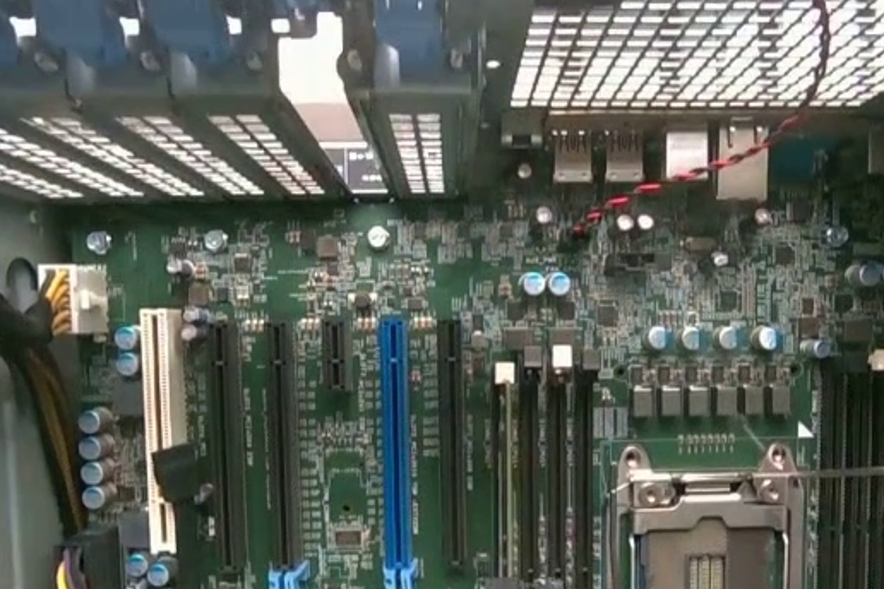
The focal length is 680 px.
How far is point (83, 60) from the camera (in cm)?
13.0
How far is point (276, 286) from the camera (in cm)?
24.6
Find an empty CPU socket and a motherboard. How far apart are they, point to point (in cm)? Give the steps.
Empty CPU socket: pixel (704, 559), depth ~ 25.6 cm
Motherboard: pixel (346, 458), depth ~ 25.1 cm
Gap across the image ~ 14.0 cm
Depth gap = 25.6 - 25.1 = 0.5 cm
Distance = sqrt(gap across the image**2 + depth gap**2) = sqrt(14.0**2 + 0.5**2) = 14.0 cm
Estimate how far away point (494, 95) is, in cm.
19.6
